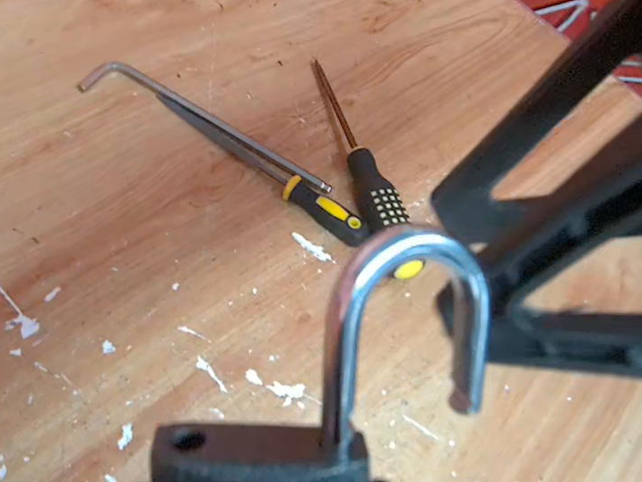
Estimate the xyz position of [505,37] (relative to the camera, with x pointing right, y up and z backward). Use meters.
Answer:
(0.171, 0.183, -0.582)

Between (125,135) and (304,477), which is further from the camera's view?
(125,135)

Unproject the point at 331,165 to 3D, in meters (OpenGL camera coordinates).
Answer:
(0.005, 0.053, -0.436)

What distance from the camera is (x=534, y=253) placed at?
4.67 inches

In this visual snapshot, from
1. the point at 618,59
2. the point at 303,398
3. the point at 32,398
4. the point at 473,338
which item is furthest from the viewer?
the point at 303,398

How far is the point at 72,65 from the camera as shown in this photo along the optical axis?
41.3 cm

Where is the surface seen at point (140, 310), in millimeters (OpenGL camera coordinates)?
(-104, -35, -338)

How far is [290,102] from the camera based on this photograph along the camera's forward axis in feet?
1.50

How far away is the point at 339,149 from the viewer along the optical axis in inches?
17.55

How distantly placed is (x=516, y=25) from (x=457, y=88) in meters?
0.13

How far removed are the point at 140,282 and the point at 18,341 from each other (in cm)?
7.1

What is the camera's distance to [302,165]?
42.8cm

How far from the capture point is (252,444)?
3.66 inches

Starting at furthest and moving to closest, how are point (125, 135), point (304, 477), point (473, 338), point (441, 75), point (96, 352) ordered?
point (441, 75)
point (125, 135)
point (96, 352)
point (473, 338)
point (304, 477)

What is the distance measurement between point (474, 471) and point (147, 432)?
0.18 meters

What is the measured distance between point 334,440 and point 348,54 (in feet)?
1.47

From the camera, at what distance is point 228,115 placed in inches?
16.99

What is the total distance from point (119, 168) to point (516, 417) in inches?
10.99

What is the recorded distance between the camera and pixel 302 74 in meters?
0.48

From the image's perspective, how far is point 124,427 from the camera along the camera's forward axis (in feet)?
1.00

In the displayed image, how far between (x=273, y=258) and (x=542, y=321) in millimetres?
268

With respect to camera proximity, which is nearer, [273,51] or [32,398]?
[32,398]

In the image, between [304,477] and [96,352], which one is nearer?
[304,477]
